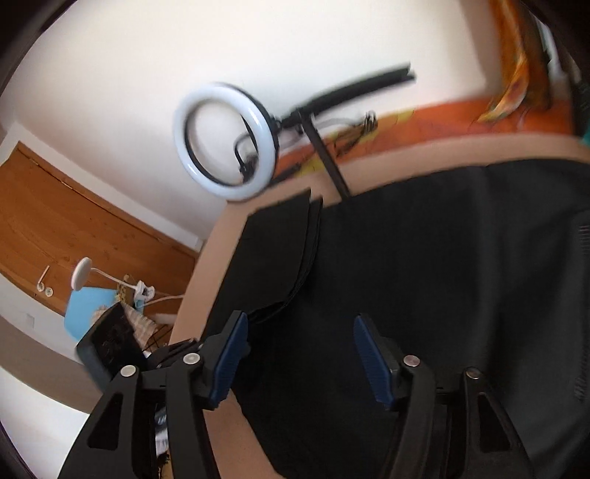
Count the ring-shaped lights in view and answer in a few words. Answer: One ring light
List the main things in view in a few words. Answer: Black fabric, table, ring light, wooden door, desk lamp, gripper fingers
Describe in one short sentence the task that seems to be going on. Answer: The robot seems to be folding or spreading out a black piece of fabric on a table.
How far off is the spot at (406, 276) from whoever took this picture? Tell me briefly. Answer: Depth: 15.1 cm.
